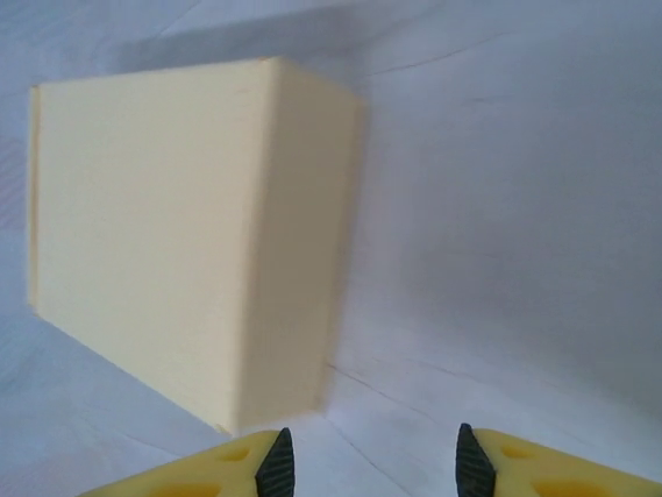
**Question:** Planning a pinch grasp: is the block at x=190, y=189 narrower than the 5 centimeters finger gap? Yes or no?
**Answer:** no

**Question:** Please tell me the depth of the block at x=190, y=189 as seen from the camera. Give it in centimeters. Just the number.
**Answer:** 13.2

